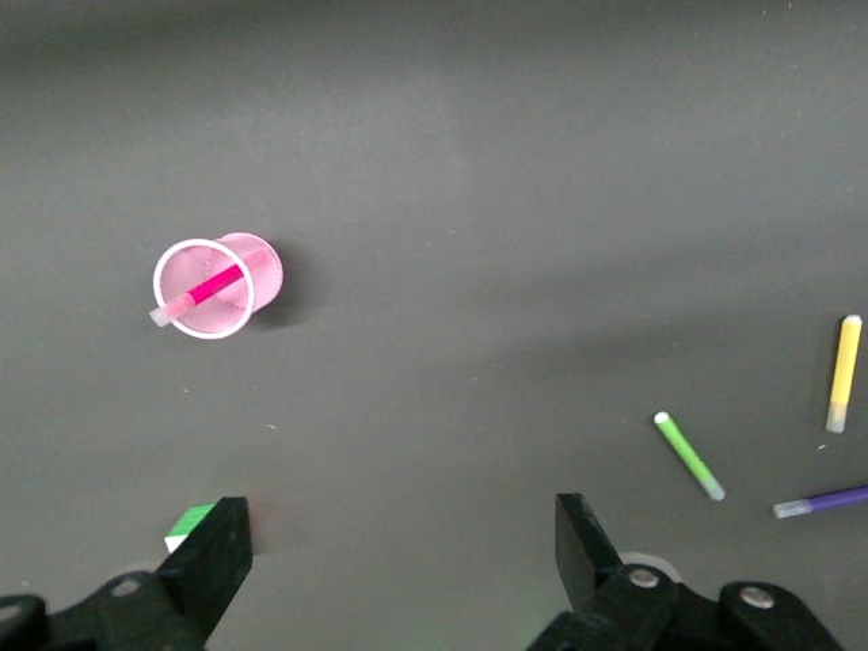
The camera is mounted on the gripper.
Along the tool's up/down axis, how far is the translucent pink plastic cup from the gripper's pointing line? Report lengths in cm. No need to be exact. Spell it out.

Up by ten centimetres

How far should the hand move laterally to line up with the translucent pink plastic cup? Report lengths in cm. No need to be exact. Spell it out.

Left by twenty-two centimetres

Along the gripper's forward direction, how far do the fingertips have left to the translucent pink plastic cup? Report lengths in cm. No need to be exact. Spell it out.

Thirty-four centimetres

